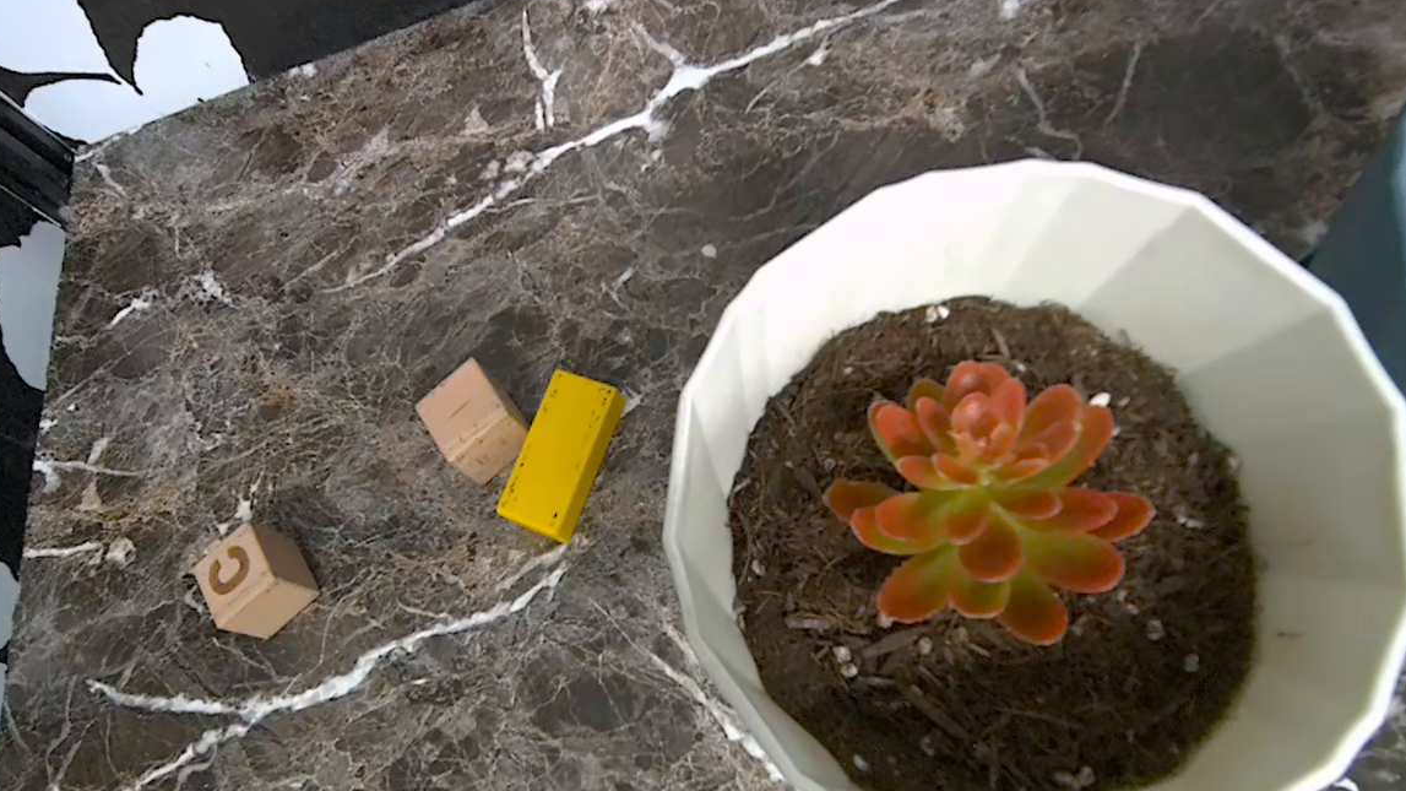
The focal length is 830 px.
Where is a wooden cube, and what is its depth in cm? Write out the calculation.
Position in the image: (468, 417)
Opposite edges: (441, 384), (506, 466)
Size in the image = sqrt((506 - 441)**2 + (466 - 384)**2) = 105 px
True size ~ 3.9 cm
Distance = focal length * true size / size in the image = 830 * 3.9 / 105 = 30.8 cm
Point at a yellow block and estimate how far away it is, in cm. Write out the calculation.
Position in the image: (584, 406)
Opposite edges: (531, 529), (592, 380)
Size in the image = sqrt((592 - 531)**2 + (529 - 380)**2) = 161 px
True size ~ 5.9 cm
Distance = focal length * true size / size in the image = 830 * 5.9 / 161 = 30.4 cm
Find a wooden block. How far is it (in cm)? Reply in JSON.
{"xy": [256, 580], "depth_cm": 32.0}
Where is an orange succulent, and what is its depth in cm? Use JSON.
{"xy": [1000, 534], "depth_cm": 17.7}
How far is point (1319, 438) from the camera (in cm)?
16.3
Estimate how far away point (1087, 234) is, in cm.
18.7
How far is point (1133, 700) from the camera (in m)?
0.18
